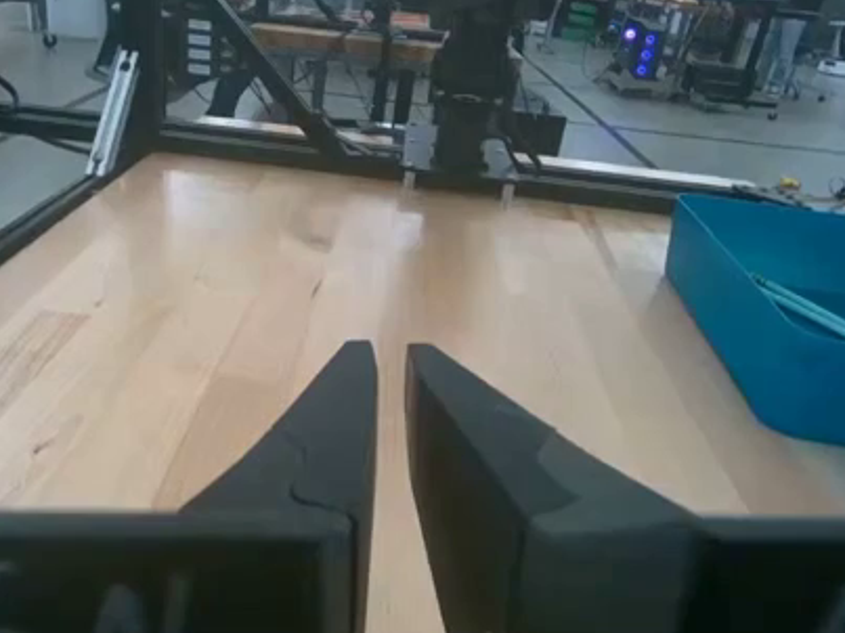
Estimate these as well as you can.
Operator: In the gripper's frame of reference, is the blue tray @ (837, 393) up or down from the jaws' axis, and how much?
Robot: 13.9 centimetres down
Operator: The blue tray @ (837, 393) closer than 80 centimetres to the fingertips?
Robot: yes
